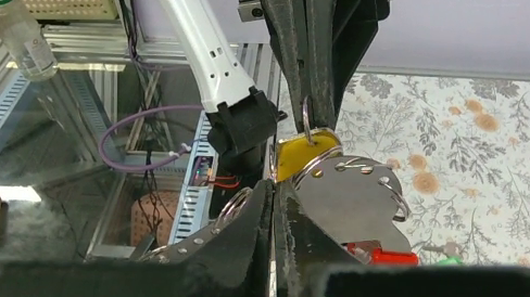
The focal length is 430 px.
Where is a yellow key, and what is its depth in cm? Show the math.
Pixel: (297, 151)
Endpoints: (277, 164), (329, 129)
Size in the image = sqrt((329 - 277)^2 + (164 - 129)^2) = 63 px
Real size ≈ 2.3 cm
Depth = focal length * real size / size in the image = 430 * 2.3 / 63 = 15.7 cm
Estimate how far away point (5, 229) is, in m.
0.59
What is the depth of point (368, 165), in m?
0.15
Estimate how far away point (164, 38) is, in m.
0.86
